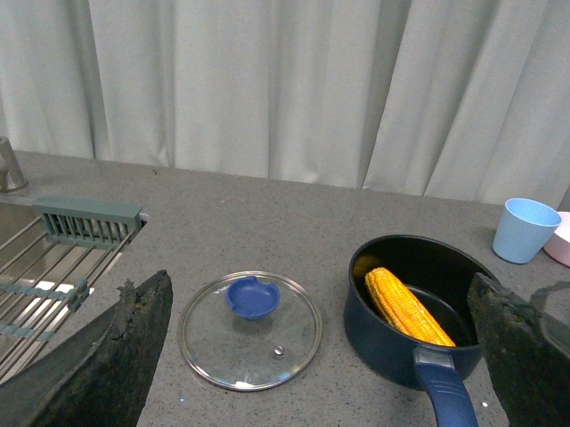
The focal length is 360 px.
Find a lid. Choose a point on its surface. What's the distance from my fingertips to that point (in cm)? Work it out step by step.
Where the fingertips would meet: at (320, 283), depth ≈ 10.2 cm
Lid: at (250, 351), depth ≈ 39.2 cm
Ahead = object depth − fingertip depth = 39.2 − 10.2 = 29.0 cm
Right of the fingertips ≈ -4.7 cm
Down from the fingertips ≈ 12.8 cm
Distance = √(ahead² + right² + down²) = √(29.0² + (-4.7)² + 12.8²) = 32.0 cm
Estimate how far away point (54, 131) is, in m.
0.749
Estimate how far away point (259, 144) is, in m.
0.699
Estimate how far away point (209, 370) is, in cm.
37.0
